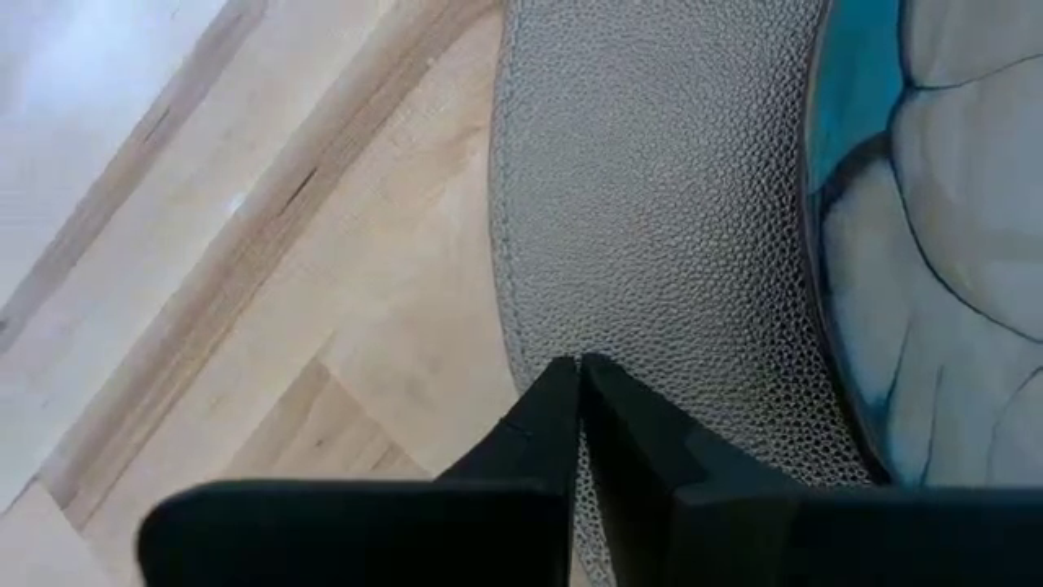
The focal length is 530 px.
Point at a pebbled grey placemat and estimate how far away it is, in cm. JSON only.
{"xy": [652, 214], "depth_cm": 11.0}
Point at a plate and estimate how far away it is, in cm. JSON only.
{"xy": [937, 245], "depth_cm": 9.7}
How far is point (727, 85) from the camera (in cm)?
10.7
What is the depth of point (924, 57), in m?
0.098
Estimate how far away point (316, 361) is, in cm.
12.9
